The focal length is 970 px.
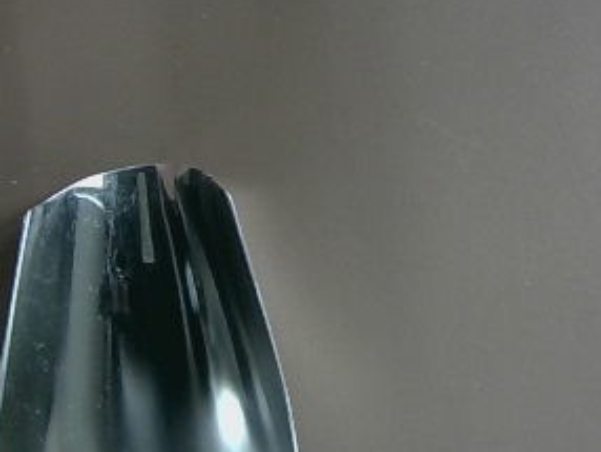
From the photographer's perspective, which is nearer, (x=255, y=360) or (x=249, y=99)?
(x=255, y=360)

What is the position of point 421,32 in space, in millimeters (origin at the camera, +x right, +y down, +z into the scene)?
(43, -69, 339)

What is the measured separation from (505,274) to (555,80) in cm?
7.1

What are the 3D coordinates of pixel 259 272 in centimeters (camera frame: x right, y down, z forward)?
(-1.4, 1.6, 35.2)

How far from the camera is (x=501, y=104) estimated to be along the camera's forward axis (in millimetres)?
338

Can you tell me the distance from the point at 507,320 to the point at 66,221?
156 millimetres

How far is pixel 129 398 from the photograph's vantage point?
33.3cm

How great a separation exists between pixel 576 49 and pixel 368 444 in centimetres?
15.8

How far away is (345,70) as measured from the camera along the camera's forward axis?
0.343 m

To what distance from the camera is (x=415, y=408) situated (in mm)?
349

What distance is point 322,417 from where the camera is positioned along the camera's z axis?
35.4 centimetres

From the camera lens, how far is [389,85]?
1.122ft

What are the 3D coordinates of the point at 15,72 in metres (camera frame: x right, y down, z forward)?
(-0.102, -0.056, 0.357)

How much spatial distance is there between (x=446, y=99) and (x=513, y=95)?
0.079 ft

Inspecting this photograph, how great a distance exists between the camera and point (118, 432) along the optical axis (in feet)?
1.092

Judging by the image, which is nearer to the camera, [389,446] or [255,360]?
[255,360]

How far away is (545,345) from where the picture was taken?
1.122ft

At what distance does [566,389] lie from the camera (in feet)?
1.123

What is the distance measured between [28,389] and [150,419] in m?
0.040

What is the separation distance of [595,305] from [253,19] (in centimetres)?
15.8
